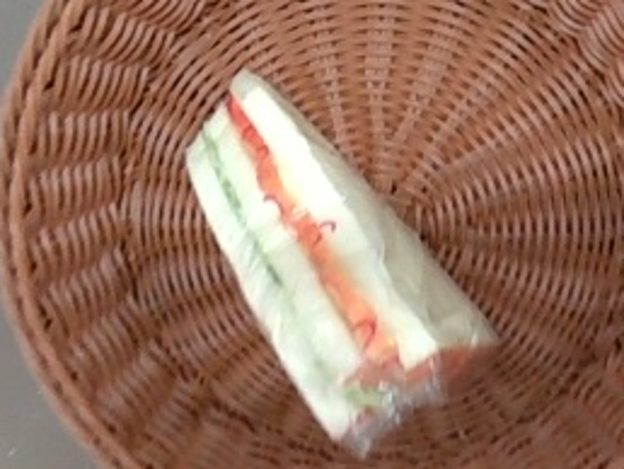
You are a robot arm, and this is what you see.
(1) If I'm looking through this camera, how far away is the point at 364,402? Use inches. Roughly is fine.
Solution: Estimated at 11 in.
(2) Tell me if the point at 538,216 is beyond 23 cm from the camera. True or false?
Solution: true
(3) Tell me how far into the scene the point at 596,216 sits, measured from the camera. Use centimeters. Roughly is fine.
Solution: Roughly 38 cm from the viewpoint.
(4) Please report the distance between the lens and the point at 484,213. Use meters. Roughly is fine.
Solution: Roughly 0.39 m from the viewpoint.
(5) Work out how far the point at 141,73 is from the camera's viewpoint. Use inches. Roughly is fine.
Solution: Somewhere near 16 in.
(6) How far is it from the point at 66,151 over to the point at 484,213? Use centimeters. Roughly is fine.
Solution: Best guess: 17 cm.
